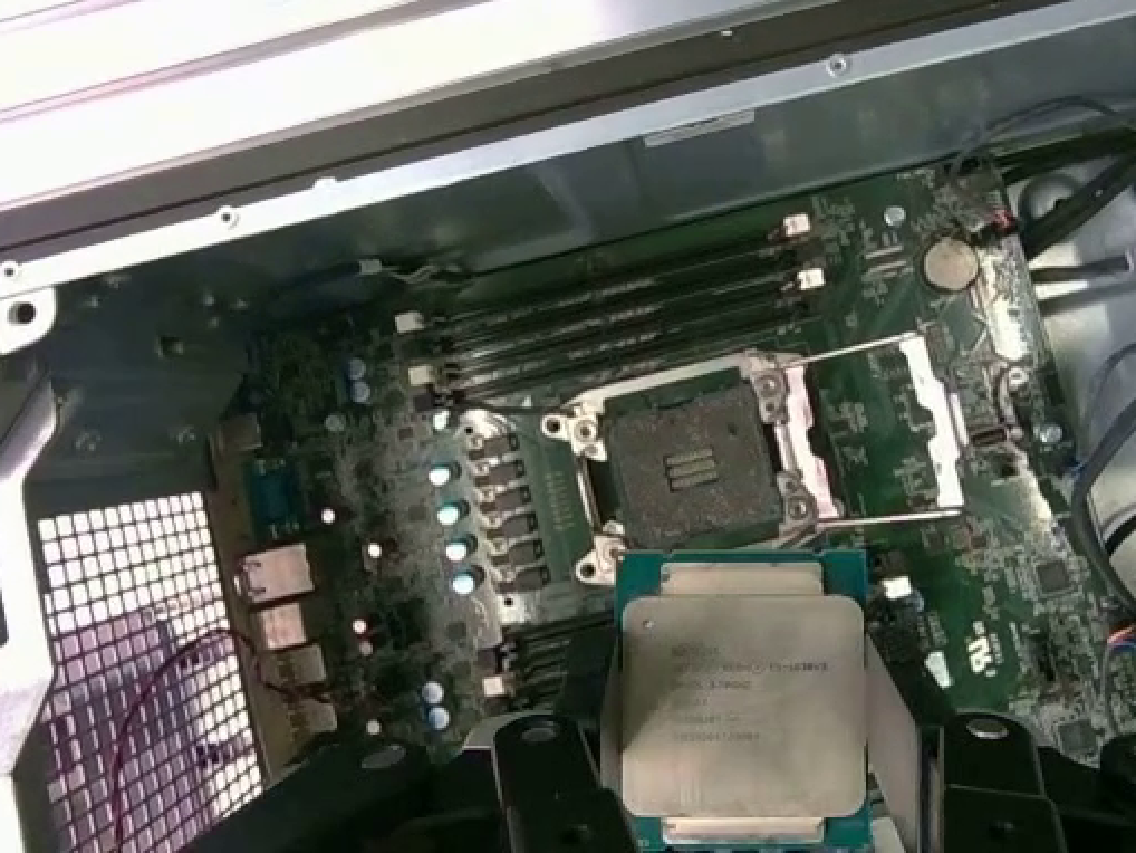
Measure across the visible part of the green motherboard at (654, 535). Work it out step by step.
Real size ~ 28.6 cm
Edge pixels: (307, 608), (1072, 449)
Size in the image = sqrt((1072 - 307)**2 + (608 - 449)**2) = 781 px
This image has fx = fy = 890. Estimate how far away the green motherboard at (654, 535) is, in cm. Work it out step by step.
Depth = focal length * real size / size in the image = 890 * 28.6 / 781 = 32.6 cm
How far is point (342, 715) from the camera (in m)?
0.318
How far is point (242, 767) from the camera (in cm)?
28.4
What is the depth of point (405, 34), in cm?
37.5
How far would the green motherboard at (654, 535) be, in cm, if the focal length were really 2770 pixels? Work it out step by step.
Depth = focal length * real size / size in the image = 2770 * 28.6 / 781 = 101.4 cm
